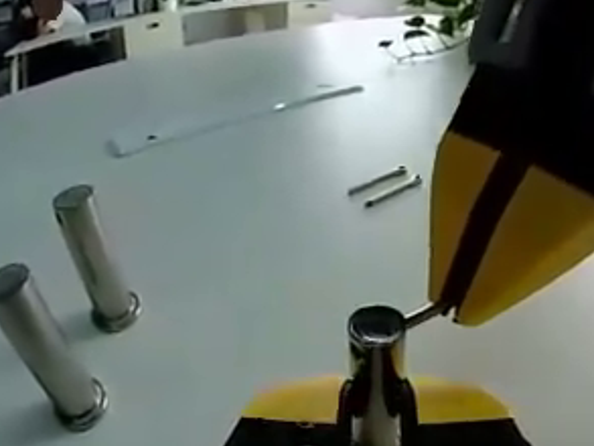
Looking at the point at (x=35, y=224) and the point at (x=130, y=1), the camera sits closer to the point at (x=35, y=224).
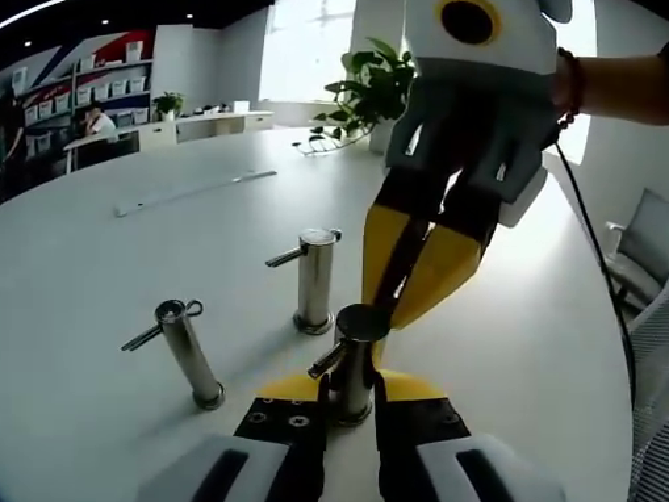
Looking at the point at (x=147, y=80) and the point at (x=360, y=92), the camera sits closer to the point at (x=360, y=92).
